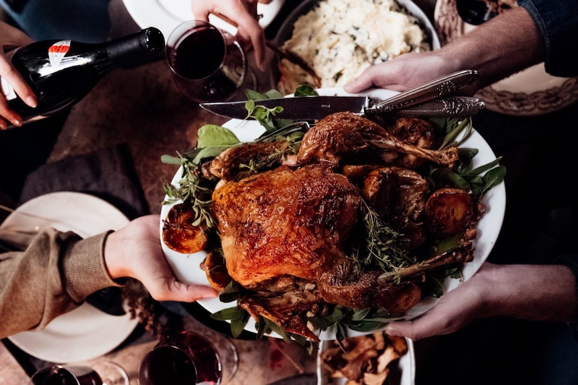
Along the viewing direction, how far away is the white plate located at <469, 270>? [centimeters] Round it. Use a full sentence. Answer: The camera is separated from the white plate located at <469, 270> by 72cm.
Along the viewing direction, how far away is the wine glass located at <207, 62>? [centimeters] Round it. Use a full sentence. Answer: The camera is separated from the wine glass located at <207, 62> by 83cm.
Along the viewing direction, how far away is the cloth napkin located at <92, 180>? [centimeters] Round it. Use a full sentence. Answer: The camera is separated from the cloth napkin located at <92, 180> by 92cm.
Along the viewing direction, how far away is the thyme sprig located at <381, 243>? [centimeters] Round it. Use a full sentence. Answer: The camera is separated from the thyme sprig located at <381, 243> by 68cm.
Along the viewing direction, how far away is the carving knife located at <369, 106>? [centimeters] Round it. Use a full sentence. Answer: The camera is separated from the carving knife located at <369, 106> by 75cm.
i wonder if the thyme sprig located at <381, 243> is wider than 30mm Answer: Yes.
